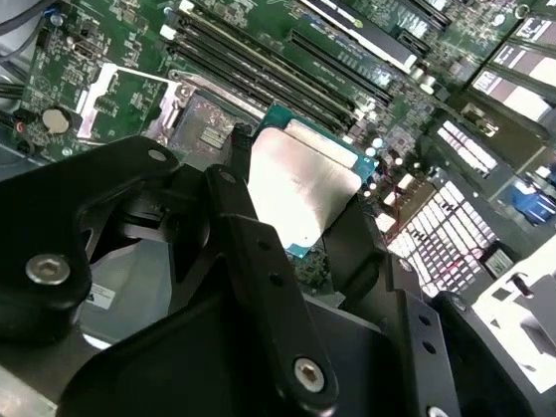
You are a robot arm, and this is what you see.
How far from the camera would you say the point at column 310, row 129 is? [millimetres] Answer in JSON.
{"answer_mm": 138}

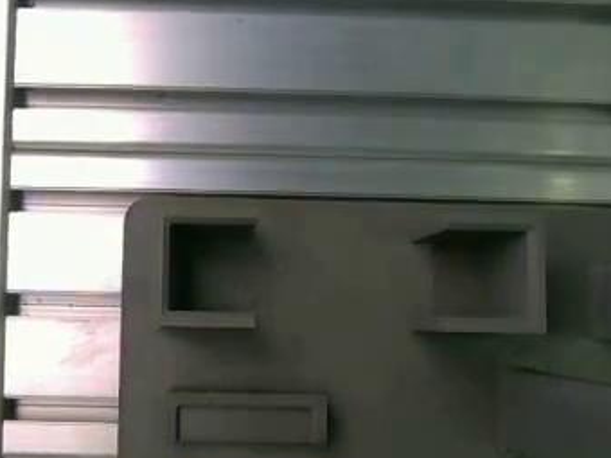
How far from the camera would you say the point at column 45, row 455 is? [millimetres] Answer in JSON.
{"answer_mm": 255}

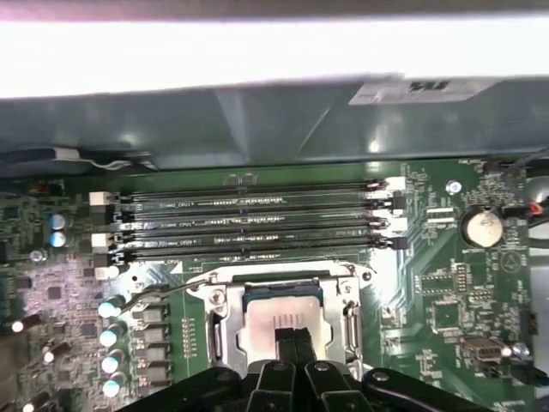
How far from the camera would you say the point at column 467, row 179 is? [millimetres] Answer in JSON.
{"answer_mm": 191}

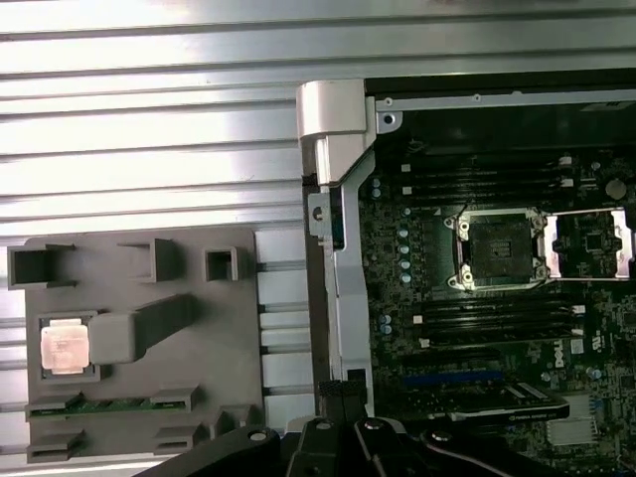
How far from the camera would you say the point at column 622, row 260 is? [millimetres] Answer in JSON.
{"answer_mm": 323}

